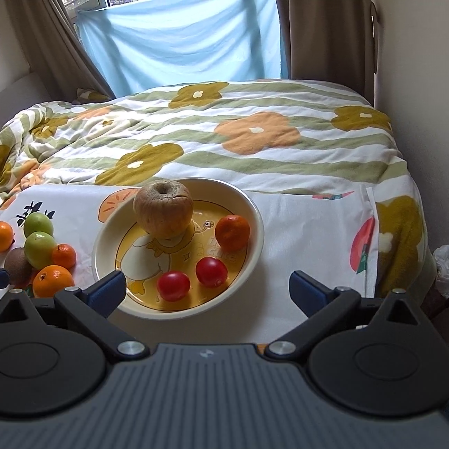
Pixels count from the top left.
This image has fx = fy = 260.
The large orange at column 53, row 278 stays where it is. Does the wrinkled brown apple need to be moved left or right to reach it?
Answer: left
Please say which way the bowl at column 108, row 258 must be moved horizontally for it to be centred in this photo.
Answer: right
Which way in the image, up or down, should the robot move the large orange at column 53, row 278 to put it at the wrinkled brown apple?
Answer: up
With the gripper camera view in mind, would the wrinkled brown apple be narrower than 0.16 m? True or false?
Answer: true
